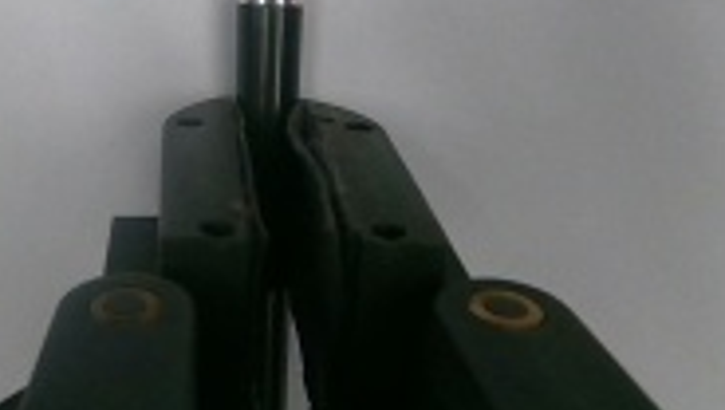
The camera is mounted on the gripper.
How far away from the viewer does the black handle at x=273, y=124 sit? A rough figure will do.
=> ~0.09 m
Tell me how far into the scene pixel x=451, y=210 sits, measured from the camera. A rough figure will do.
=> ~0.11 m
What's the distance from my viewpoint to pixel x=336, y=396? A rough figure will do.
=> ~0.08 m
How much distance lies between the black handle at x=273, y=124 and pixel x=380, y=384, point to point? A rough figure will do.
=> ~0.03 m
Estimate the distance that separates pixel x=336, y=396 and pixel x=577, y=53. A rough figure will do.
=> ~0.06 m
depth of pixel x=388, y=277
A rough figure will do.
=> ~0.08 m
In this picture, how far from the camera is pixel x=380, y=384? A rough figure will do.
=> ~0.08 m
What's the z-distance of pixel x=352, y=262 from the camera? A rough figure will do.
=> ~0.08 m
